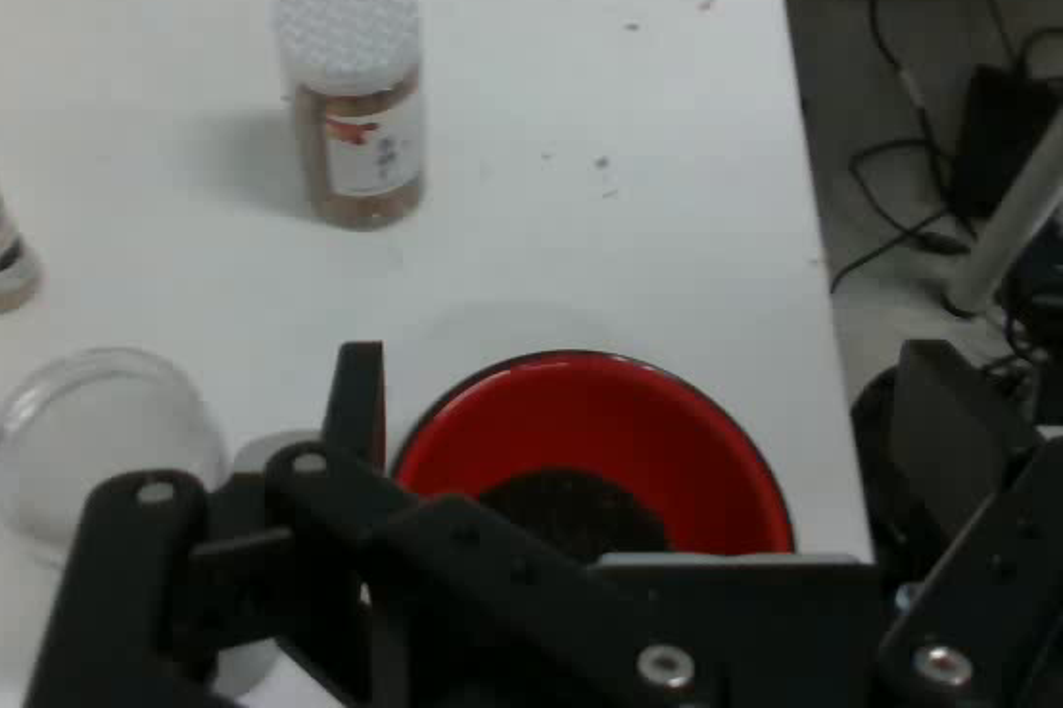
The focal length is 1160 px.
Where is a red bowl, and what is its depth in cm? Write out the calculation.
Location: (605, 430)
Edges: (398, 455), (762, 455)
Size in the image = 762 - 398 = 364 px
True size ~ 13.9 cm
Distance from the camera = focal length * true size / size in the image = 1160 * 13.9 / 364 = 44.3 cm
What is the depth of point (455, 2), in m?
0.66
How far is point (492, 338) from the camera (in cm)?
54.0
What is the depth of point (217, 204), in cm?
58.0
